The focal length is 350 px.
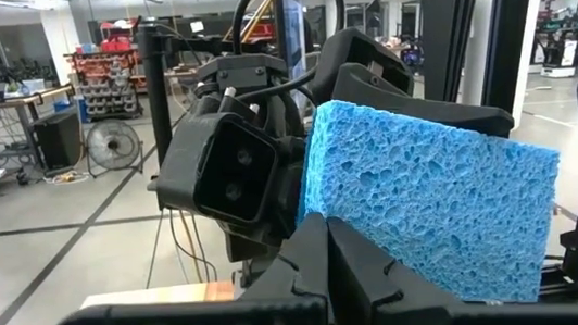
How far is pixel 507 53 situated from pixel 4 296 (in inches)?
107.88

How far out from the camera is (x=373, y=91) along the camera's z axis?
16.5cm

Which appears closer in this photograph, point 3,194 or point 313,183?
point 313,183

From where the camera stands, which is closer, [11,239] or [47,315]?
[47,315]

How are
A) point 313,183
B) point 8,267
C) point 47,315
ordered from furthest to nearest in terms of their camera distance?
point 8,267, point 47,315, point 313,183

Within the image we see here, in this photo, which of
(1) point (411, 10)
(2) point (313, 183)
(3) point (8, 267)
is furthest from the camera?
(1) point (411, 10)

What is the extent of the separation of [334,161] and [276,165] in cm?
7.9

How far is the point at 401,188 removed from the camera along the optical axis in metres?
0.12

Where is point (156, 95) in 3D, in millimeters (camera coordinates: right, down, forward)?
(-343, -175, 925)

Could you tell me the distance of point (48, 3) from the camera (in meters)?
4.66

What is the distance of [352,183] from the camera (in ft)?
0.36

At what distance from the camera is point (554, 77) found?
17.735 feet

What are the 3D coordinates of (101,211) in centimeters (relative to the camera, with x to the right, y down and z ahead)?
(-159.2, 41.7, 300.6)

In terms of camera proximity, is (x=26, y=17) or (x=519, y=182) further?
(x=26, y=17)

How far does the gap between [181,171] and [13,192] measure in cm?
426.8

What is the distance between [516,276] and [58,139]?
170.40 inches

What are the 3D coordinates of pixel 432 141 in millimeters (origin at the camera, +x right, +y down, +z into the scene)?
(49, -7, 118)

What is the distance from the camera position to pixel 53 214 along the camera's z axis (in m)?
3.00

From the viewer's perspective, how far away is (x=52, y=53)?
477.5 cm

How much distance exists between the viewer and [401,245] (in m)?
0.12

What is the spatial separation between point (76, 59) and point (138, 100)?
87.3 cm

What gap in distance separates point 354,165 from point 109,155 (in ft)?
13.38

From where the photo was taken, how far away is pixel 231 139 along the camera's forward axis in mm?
166
